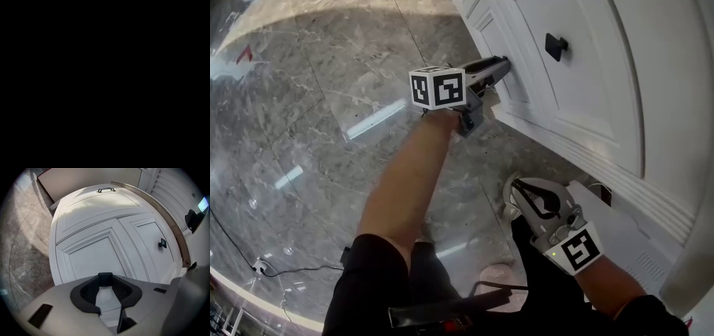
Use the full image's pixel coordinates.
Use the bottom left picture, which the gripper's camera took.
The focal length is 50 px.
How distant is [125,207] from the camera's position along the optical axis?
6.53 inches

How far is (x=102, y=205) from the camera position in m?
0.177

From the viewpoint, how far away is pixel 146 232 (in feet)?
0.455
